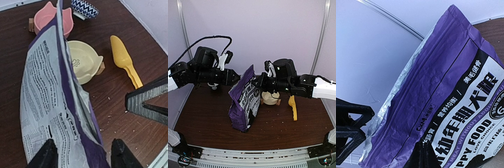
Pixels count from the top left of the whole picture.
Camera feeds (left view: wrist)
Operator: Could you tell me how far to the left or right the yellow scoop located at 123,56 is from the fingers? [cm]
Robot: right by 12.5 cm
Operator: Could you tell me how far to the left or right the cream bowl located at 86,61 is from the fingers? [cm]
Robot: right by 0.5 cm
Operator: How far does the yellow scoop located at 123,56 lie from the point of view of this shot? [cm]
Robot: ~51.3 cm
Operator: How much further along its pointing direction must the tool tip go to reach the level of the cream bowl located at 86,61? [cm]
Robot: ~38.5 cm
